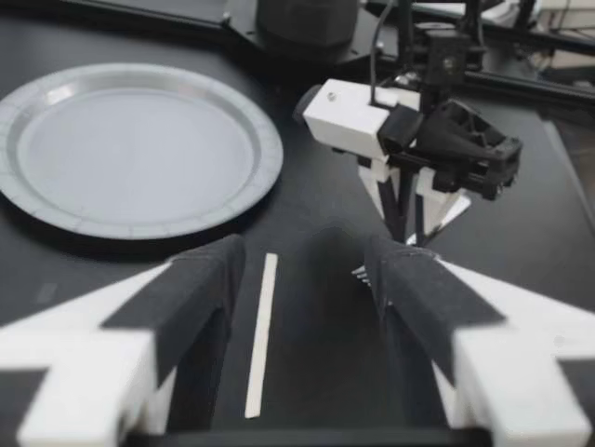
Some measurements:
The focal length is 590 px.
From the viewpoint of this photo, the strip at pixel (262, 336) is 42.3 centimeters away.
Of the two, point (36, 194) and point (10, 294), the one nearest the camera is point (10, 294).
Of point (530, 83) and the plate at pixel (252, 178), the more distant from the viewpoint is point (530, 83).
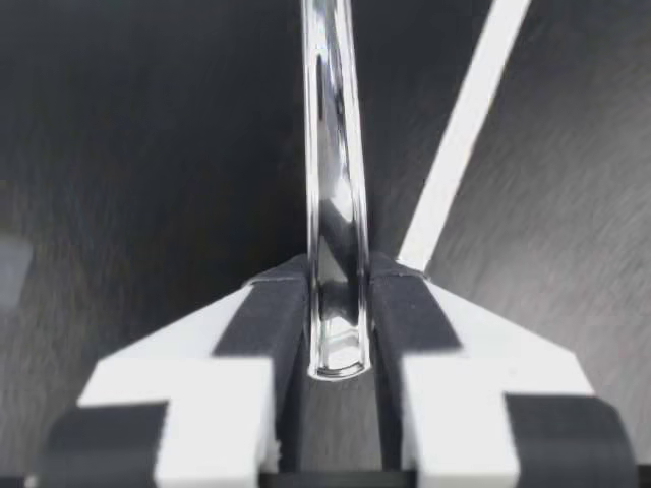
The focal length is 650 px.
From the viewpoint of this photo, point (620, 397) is 20.0 centimeters away.
